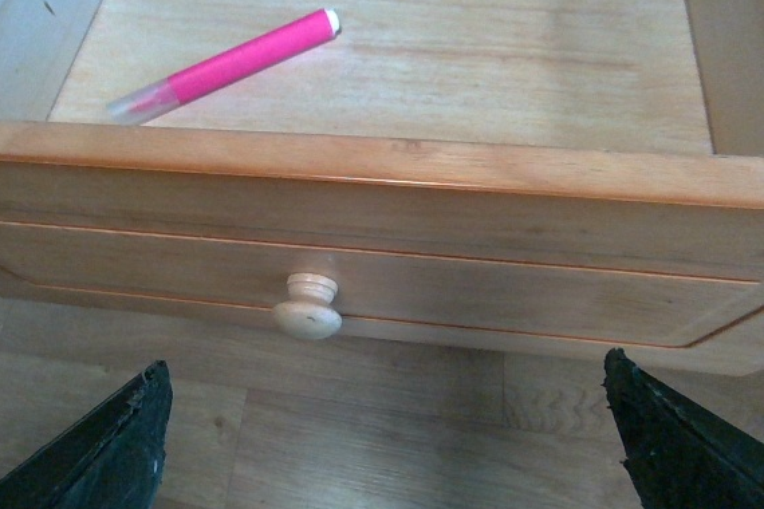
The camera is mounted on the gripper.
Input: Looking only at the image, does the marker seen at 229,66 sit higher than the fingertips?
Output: Yes.
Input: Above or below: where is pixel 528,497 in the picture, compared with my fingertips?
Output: In the picture, pixel 528,497 is below the fingertips.
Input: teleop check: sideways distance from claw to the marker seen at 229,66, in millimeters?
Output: Best guess: 65 mm to the left.
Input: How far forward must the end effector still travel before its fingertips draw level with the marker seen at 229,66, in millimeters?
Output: 218 mm forward.
